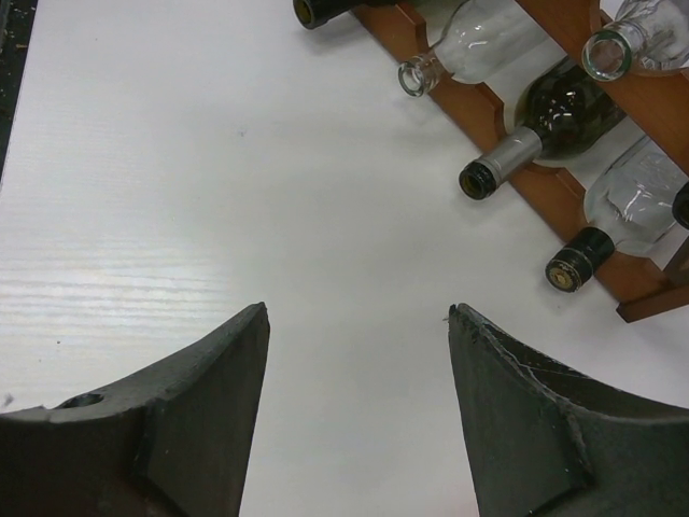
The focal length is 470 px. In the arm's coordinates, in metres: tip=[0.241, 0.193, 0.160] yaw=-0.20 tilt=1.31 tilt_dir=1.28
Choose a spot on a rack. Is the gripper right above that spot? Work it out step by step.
Rack: at (662, 109)
Going straight down, the gripper lands at: (282, 383)
Error right in the picture ≈ 0.196 m
Error up in the picture ≈ 0.149 m
Picture right, in the arm's axes = (cos(yaw), sin(yaw)) = (cos(-0.20), sin(-0.20)) = (0.980, -0.199)
Picture up, in the arm's axes = (-sin(yaw), cos(yaw)) = (0.199, 0.980)
Move = error right · picture right + error up · picture up = 0.196 · (0.980, -0.199) + 0.149 · (0.199, 0.980) = (0.222, 0.107) m
New position = tip + move = (0.241, 0.193) + (0.222, 0.107) = (0.463, 0.300) m
Length of the move = √(0.222² + 0.107²) = 0.246 m
Lined up (within 0.02 m)? 0.246 ≥ 0.02, so no
